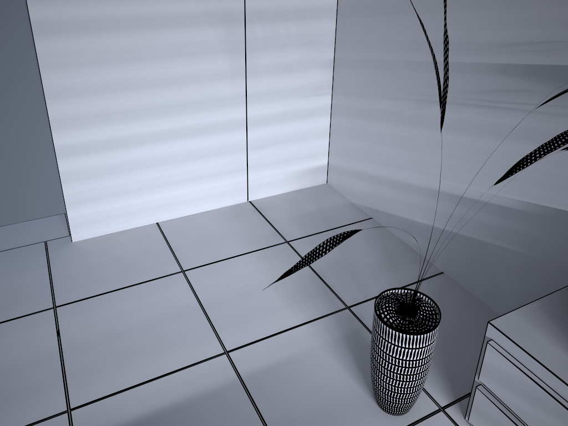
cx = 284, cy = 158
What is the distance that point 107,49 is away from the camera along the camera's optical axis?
2.43 m

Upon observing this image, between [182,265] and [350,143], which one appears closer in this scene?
[182,265]

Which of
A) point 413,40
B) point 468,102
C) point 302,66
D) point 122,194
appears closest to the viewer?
point 468,102

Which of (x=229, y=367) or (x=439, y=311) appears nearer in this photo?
(x=439, y=311)

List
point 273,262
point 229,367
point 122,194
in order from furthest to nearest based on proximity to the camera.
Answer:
point 122,194, point 273,262, point 229,367

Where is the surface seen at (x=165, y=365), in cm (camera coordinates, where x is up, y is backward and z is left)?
(-82, -195, 47)

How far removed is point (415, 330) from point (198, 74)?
5.79ft

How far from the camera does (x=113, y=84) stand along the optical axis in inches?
98.7

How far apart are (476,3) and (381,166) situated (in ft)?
3.52

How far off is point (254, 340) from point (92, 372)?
648 mm

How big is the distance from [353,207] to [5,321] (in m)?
1.98

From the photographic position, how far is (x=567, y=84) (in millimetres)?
1766

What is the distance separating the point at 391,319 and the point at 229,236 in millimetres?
1385

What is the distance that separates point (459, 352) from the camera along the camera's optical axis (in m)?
2.03

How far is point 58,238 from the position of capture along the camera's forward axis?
275cm

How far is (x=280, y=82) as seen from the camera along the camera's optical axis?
2.96m

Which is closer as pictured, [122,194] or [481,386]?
[481,386]

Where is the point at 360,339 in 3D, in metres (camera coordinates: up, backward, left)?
(-0.77, -2.09, -0.33)

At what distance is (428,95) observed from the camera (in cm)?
240

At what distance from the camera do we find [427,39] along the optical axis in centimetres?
131

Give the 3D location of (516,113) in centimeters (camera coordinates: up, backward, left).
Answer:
(18, -198, -94)

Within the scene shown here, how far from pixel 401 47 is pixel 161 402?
1.94 m

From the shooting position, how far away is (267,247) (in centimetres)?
271
